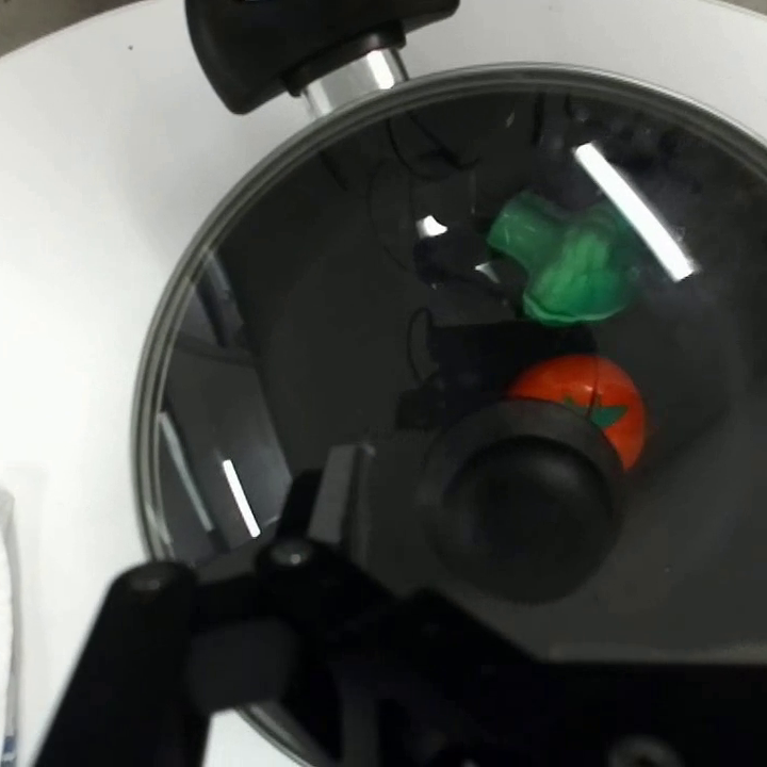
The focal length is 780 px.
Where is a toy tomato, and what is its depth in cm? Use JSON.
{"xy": [600, 396], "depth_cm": 33.2}
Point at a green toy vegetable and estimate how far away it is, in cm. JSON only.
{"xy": [573, 260], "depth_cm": 31.9}
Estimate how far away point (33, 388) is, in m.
0.368
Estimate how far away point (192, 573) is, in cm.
10.9
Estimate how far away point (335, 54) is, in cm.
24.4
